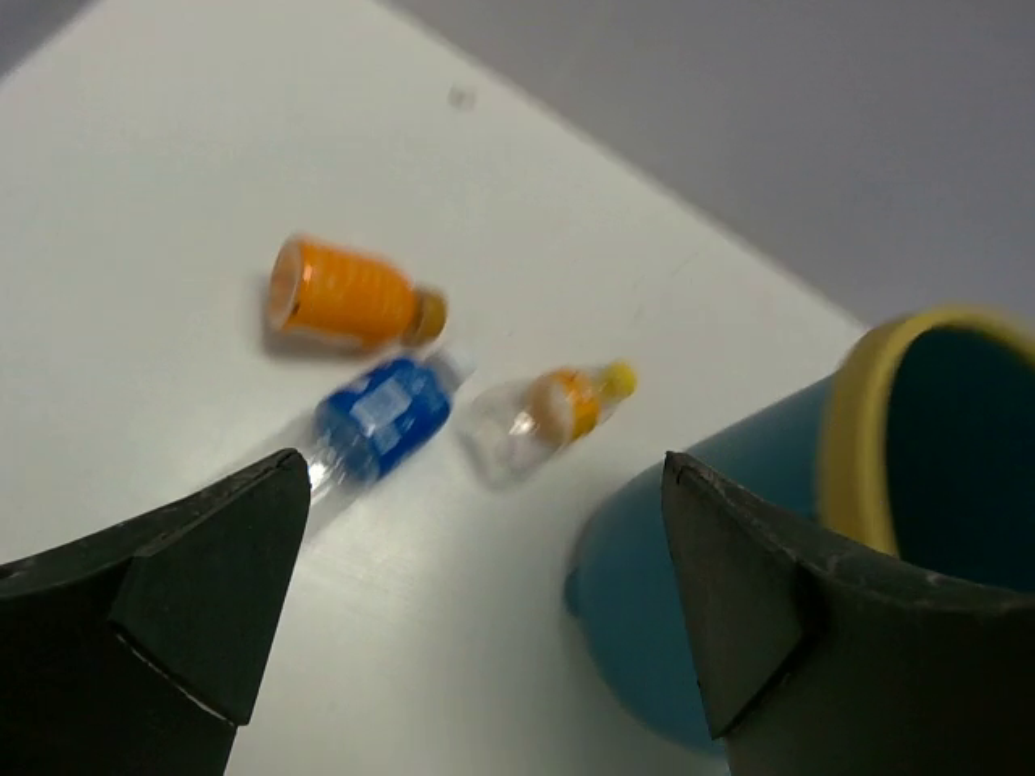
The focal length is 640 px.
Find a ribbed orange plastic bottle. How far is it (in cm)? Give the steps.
Location: (346, 296)
Opposite edges: (271, 278), (443, 323)
Apparent size = sqrt((443 - 271)**2 + (323 - 278)**2) = 178 px
True size ~ 12.1 cm
Depth = focal length * true size / apparent size = 640 * 12.1 / 178 = 43.5 cm
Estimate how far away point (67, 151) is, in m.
0.428
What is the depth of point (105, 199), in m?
0.427
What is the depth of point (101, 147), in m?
0.439
